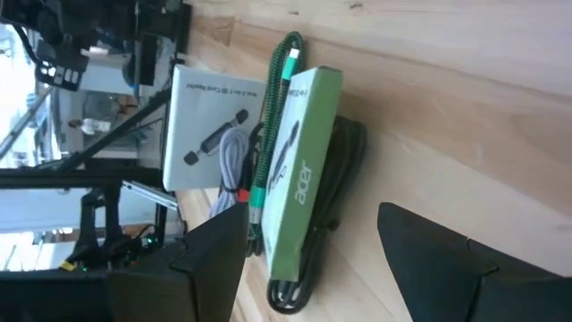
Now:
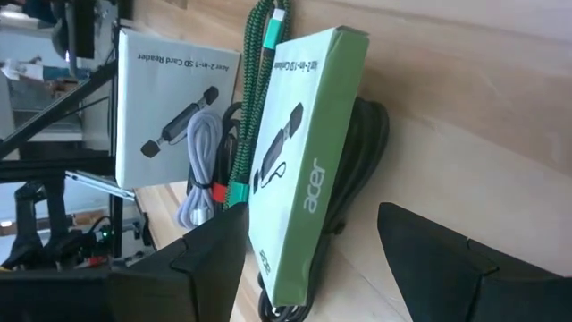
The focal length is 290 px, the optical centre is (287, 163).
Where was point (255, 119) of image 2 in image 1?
[273, 135]
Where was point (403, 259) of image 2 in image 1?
on the gripper
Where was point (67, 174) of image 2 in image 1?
[123, 184]
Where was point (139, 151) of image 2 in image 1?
[183, 160]
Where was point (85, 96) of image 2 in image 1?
[143, 117]
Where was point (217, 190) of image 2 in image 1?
[242, 194]
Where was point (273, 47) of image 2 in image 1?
[288, 78]
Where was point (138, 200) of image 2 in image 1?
[179, 210]
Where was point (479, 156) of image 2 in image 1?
[430, 162]
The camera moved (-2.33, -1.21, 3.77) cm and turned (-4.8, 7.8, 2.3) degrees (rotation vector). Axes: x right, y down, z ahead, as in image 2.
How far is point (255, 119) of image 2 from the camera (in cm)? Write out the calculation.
In image 1: (273, 135)
Lens distortion: small
Without the rotation = (273, 135) rotated by (4.8, -7.8, -2.3) degrees = (231, 111)
Disparity in x = 231 - 255 = -24 px
Pixels from centre = 231 - 287 = -56 px
Depth = (focal length * move right - pixels from centre * move ahead) / disparity = (290 * (-2.33) - (-56) * 3.77) / (-24) = (-675.7 - (-211.12)) / (-24) = -464.58 / (-24) = 19.4 cm
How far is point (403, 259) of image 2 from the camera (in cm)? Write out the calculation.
In image 1: it moves with the camera, so can't triangulate
Depth ≈ 8.7 cm
